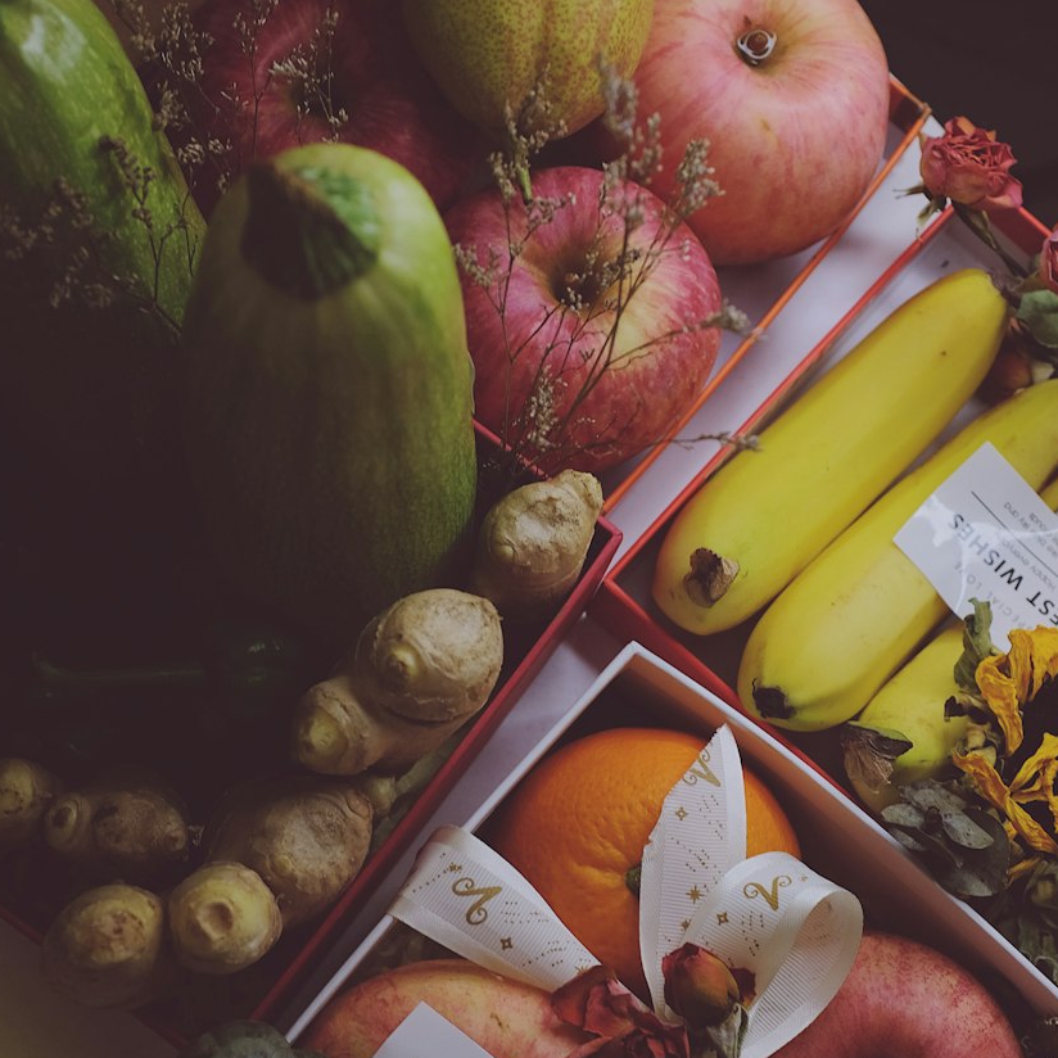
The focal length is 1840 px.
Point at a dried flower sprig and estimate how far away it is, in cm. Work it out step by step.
Position in the image: (595, 283)
Endpoints: (537, 464), (632, 82)
Span in the image = √((632 − 537)² + (464 − 82)²) = 394 px
True span ≈ 11.3 cm
Depth = focal length × true span / span in the image = 1840 × 11.3 / 394 = 52.8 cm
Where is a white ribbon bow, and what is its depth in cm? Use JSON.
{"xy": [786, 997], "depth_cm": 50.4}
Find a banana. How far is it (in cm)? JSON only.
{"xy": [882, 583], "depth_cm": 57.9}
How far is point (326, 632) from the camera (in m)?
0.484
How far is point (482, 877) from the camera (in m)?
0.491
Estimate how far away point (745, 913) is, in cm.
49.4
